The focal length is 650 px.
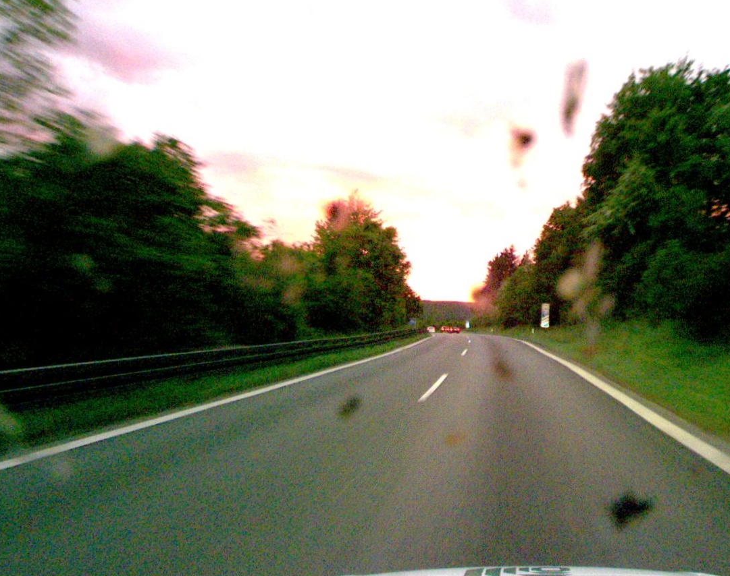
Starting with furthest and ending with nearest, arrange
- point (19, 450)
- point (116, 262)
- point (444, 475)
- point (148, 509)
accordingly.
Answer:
1. point (116, 262)
2. point (19, 450)
3. point (444, 475)
4. point (148, 509)

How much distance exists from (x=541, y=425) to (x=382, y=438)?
230 centimetres

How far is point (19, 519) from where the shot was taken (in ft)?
19.4

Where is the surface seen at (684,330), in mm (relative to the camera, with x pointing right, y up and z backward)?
(10239, -1327, -19441)

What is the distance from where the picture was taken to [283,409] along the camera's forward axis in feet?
41.0

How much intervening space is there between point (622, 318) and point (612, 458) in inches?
1136

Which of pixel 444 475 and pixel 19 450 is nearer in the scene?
pixel 444 475

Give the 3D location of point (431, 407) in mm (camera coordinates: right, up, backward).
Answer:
(1243, -2138, -11816)

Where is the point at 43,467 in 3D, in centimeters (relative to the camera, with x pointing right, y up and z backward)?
(-344, -199, -813)

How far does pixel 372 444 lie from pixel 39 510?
11.7ft

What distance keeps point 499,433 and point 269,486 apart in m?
3.43

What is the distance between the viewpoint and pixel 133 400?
12.3 meters

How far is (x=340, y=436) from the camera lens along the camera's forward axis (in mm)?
9148

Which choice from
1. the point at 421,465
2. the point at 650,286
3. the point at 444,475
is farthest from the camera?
the point at 650,286

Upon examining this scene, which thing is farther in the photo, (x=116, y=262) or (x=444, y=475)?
(x=116, y=262)

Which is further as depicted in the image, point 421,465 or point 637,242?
point 637,242

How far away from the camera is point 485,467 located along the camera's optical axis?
21.8 feet

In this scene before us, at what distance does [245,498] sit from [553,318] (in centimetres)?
6718

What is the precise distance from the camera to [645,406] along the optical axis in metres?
10.6

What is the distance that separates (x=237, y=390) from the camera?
16.1 m

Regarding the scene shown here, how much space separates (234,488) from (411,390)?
840 cm

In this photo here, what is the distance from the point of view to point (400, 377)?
59.9 ft

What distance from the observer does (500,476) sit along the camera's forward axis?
6182 mm
